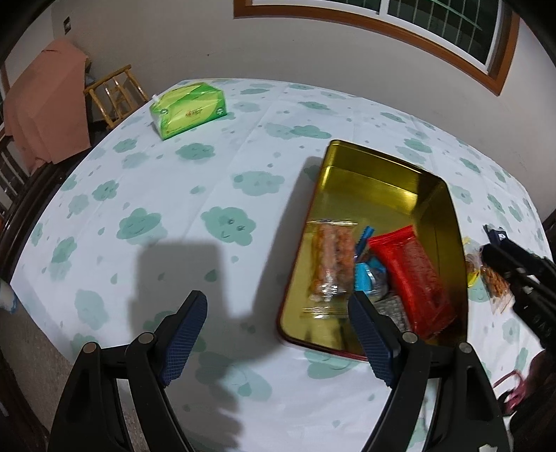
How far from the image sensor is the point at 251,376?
150 mm

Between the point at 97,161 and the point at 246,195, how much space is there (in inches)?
13.55

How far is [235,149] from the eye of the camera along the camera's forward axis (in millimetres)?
311

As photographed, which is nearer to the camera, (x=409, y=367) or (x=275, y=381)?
(x=409, y=367)

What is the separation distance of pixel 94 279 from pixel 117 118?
1.555 m

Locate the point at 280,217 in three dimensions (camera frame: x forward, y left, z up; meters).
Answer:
(0.242, -0.002, 0.010)

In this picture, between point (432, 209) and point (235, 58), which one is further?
point (235, 58)

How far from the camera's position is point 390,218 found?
0.811 feet

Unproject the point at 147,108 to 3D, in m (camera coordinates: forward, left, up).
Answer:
(0.431, 0.340, 0.311)

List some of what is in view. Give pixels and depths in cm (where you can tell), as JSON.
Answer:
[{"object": "wooden chair", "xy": [116, 91]}, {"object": "red packet", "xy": [412, 275], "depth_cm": 16.5}, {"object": "green tissue pack", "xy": [188, 109], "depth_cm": 32.1}, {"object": "gold tin box", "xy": [377, 173], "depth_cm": 26.8}]

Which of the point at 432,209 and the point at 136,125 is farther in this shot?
the point at 136,125

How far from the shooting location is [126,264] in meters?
0.201

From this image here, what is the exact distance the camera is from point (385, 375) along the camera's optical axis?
60 mm

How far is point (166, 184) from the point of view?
0.883 feet

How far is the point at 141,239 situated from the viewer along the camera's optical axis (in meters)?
0.220

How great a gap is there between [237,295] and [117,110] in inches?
67.52

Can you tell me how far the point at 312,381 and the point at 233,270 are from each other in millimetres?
128

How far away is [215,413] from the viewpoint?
0.127m
